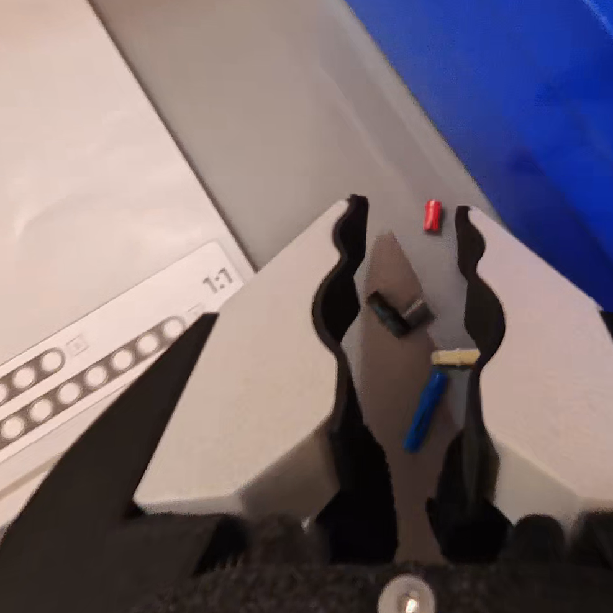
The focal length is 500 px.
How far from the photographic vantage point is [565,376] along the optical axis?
0.243 ft

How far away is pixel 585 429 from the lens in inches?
2.61

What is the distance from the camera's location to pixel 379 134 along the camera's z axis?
16.9 cm

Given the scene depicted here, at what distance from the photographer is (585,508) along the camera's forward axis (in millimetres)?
58

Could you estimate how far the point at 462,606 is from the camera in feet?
0.165

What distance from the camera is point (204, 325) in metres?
0.098

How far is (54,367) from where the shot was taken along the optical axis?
16.6 cm

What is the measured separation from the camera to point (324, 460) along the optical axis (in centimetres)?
7.3

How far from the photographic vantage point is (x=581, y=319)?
0.274 feet
